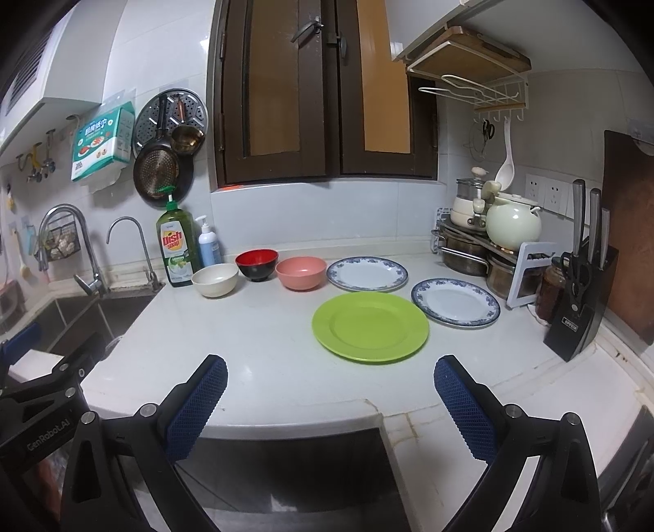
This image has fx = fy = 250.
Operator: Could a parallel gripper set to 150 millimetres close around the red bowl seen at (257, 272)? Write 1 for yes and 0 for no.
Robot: 1
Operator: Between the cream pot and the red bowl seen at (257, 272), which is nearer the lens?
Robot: the cream pot
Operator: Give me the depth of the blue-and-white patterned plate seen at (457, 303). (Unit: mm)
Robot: 525 millimetres
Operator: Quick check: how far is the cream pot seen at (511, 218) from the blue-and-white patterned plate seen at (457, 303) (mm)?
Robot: 236 millimetres
